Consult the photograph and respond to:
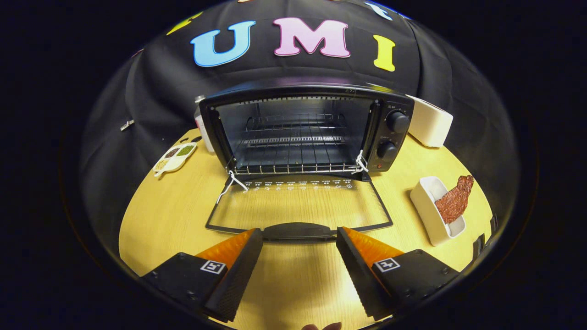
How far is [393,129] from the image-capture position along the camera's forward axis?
0.191 metres

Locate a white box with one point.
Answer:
(429, 123)

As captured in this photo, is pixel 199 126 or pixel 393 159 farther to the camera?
pixel 199 126

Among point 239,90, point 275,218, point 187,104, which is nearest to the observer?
point 239,90

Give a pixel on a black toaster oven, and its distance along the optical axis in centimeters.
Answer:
(390, 133), 20.4 centimeters

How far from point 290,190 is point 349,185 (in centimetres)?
11.2

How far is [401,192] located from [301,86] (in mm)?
283

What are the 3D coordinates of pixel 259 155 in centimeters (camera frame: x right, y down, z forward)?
(-8.5, -4.0, 32.1)

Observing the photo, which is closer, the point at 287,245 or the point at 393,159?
the point at 287,245

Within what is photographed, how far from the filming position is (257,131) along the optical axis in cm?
36.3

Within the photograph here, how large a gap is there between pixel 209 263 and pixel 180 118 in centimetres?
82.8

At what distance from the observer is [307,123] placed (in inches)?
15.09

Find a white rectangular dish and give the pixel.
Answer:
[429,213]

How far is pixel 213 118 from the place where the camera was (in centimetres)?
19.1

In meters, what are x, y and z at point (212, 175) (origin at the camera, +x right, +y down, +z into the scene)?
(-0.201, 0.013, 0.314)

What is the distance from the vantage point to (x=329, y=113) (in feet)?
1.271

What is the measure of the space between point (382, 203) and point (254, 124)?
368 mm

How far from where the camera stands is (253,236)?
0.124 meters

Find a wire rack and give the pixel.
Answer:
[293, 160]

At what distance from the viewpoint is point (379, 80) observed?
56.8 cm

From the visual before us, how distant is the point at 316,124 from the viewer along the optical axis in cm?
37.9
